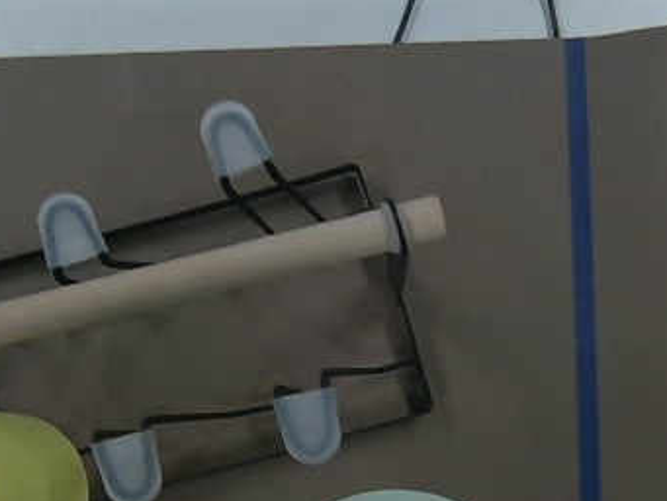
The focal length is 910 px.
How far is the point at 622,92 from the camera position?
0.483m

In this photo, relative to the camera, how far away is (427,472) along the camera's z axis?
455mm

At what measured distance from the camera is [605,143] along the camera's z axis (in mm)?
480

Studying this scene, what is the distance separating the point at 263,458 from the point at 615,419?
18.0 cm

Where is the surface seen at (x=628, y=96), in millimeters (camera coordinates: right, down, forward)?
(153, -79, 483)

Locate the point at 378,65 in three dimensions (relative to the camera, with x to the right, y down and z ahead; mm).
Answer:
(23, -96, 486)

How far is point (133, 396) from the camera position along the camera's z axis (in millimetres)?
457

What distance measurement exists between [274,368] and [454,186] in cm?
13.3

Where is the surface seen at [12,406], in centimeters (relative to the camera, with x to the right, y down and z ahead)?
(-16.4, 7.9, 45.6)

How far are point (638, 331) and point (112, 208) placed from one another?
0.913 feet

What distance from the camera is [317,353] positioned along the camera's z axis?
462 millimetres

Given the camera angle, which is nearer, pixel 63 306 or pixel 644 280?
pixel 63 306

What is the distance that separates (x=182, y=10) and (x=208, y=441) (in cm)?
27.7

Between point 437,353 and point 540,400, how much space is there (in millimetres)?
58

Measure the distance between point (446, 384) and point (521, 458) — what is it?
2.09 inches

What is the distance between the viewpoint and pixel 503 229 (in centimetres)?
47.3

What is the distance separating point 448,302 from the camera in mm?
468

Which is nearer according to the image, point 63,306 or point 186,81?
point 63,306

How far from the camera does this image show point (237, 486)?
454 millimetres

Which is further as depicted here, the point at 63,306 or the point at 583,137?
the point at 583,137

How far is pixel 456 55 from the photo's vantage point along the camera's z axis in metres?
0.487
